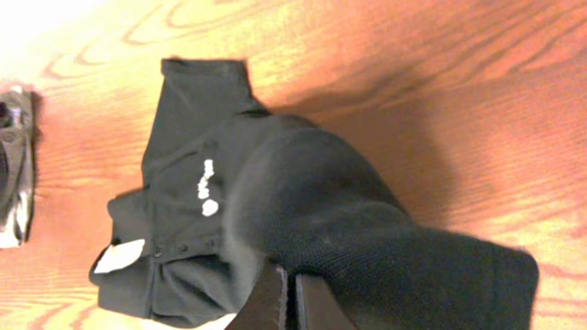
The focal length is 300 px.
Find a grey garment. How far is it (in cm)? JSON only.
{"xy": [16, 123], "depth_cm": 54.9}
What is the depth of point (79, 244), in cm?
49.0
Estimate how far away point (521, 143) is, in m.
0.315
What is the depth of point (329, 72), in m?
0.395
